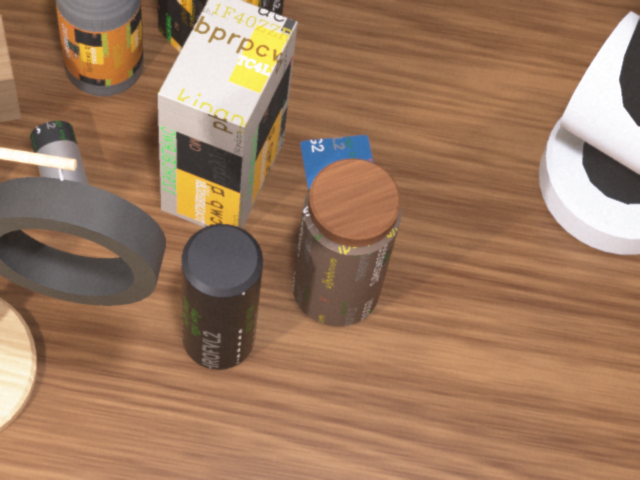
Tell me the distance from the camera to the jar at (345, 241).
The jar at (345, 241) sits about 97.3cm away.
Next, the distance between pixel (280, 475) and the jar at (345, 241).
About 18.3cm apart.
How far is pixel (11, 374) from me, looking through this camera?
The camera is 104.5cm from pixel (11, 374).
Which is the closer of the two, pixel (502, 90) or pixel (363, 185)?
Pixel (363, 185) sits closer.
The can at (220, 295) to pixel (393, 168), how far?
It's about 25.4cm.
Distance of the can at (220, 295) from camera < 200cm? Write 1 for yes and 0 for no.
1
